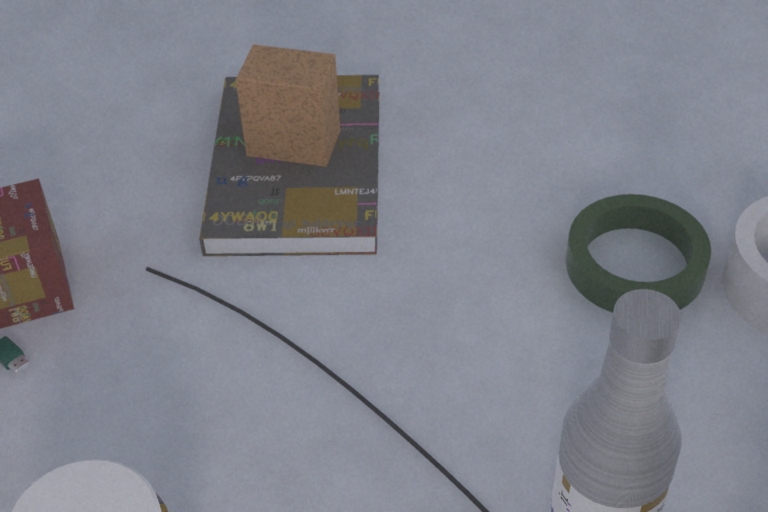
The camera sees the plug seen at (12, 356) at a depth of 0.805 m.
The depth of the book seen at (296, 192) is 0.896 m.
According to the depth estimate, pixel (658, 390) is 0.550 m from the camera.
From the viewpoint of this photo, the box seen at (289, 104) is 0.875 m away.
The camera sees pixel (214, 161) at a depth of 0.922 m.
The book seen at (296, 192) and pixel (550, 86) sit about 0.256 m from each other.
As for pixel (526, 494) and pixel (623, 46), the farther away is pixel (623, 46).
